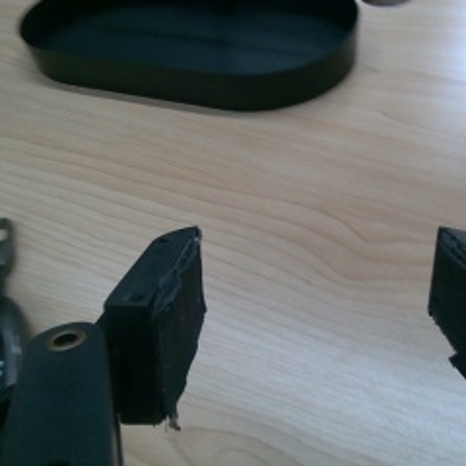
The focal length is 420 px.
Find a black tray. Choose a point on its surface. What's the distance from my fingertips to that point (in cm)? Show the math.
Where the fingertips would meet: at (314, 257), depth ≈ 11.2 cm
Black tray: at (237, 53), depth ≈ 35.0 cm
Forward = object depth - fingertip depth = 35.0 - 11.2 = 23.8 cm
Right of the fingertips ≈ -4.5 cm
Down from the fingertips ≈ -15.6 cm
Total distance = sqrt(forward^2 + right^2 + down^2) = sqrt(23.8^2 + (-4.5)^2 + (-15.6)^2) = 28.8 cm
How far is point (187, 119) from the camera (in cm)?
30.0
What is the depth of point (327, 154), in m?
0.265
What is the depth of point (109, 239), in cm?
23.6
